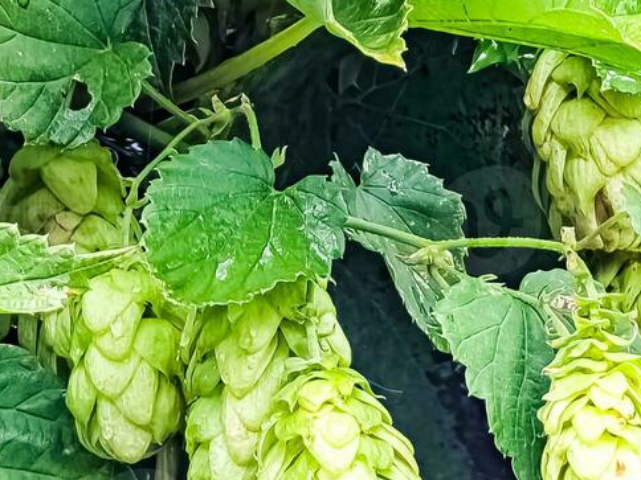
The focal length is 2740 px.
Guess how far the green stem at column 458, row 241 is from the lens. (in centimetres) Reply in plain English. Around 48.3 centimetres.
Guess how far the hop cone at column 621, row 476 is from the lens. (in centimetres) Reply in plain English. Around 44.5 centimetres.
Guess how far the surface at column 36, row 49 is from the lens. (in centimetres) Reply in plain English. Around 49.0 centimetres.
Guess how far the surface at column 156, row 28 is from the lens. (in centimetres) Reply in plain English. Around 51.5 centimetres.
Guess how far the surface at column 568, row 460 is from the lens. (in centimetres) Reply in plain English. Around 45.2 centimetres.
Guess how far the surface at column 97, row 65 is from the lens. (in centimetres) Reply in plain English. Around 49.4 centimetres.
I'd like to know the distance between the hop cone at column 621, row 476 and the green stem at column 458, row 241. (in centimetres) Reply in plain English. They're about 5.8 centimetres apart.
